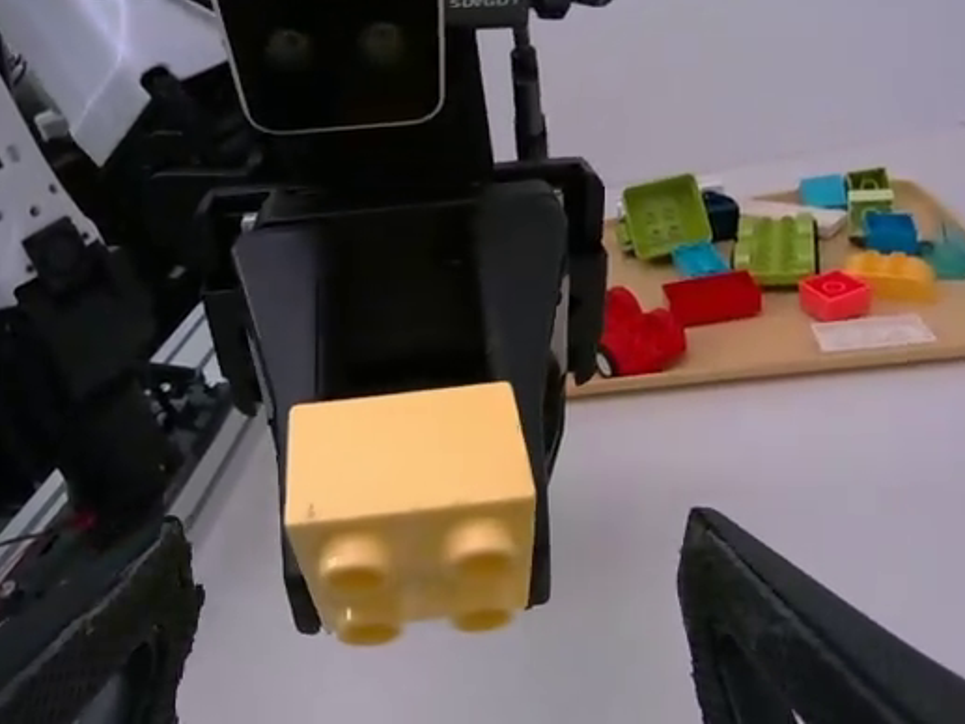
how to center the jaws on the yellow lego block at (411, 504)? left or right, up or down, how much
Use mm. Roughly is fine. 3 mm to the left and 7 mm up should do it.
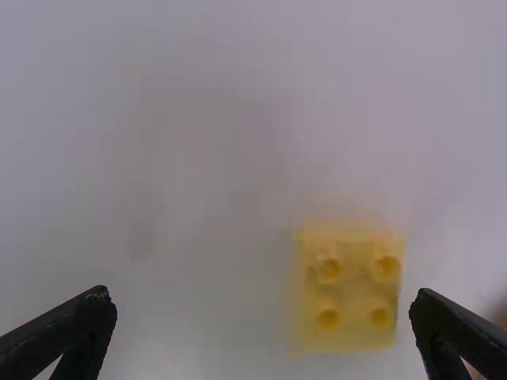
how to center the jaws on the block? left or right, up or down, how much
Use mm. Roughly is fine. 26 mm to the right and 11 mm up should do it.
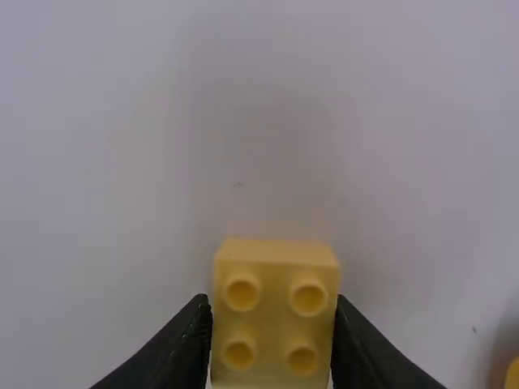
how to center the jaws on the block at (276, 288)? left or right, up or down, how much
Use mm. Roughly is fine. 2 mm to the right and 17 mm up should do it.
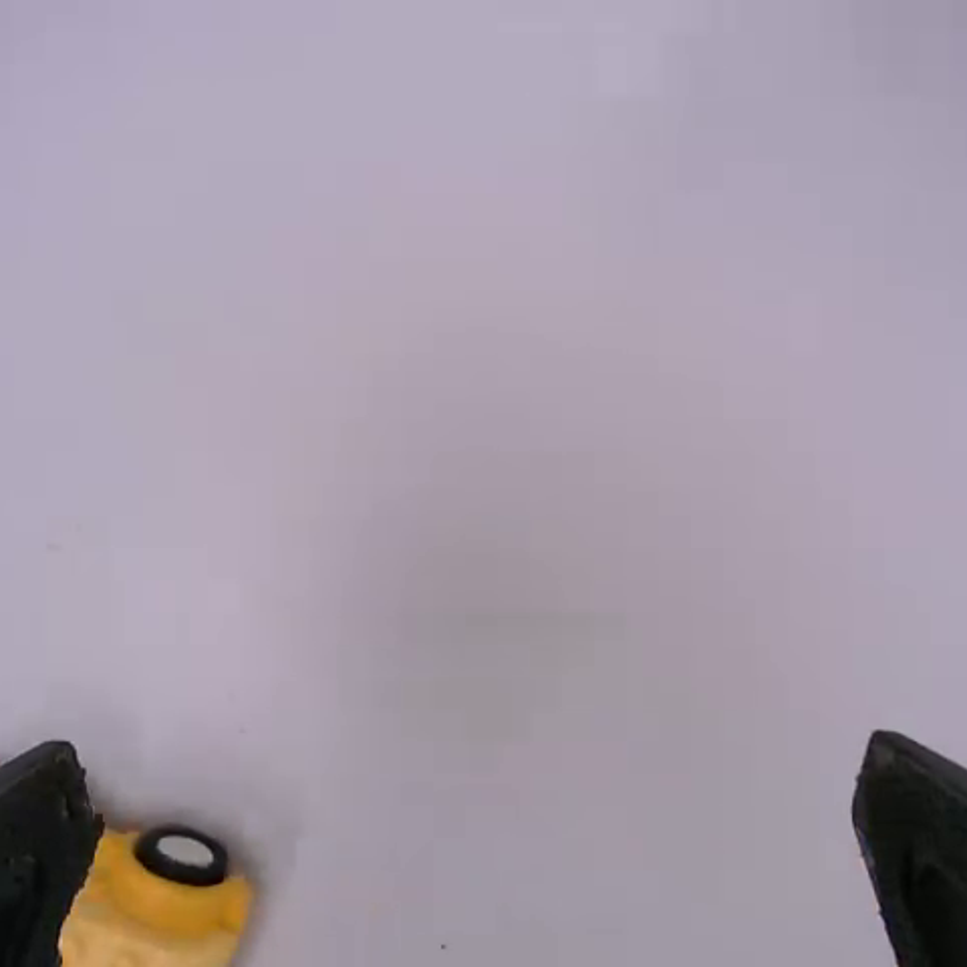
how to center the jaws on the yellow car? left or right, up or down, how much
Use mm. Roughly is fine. 83 mm to the left and 116 mm down should do it.
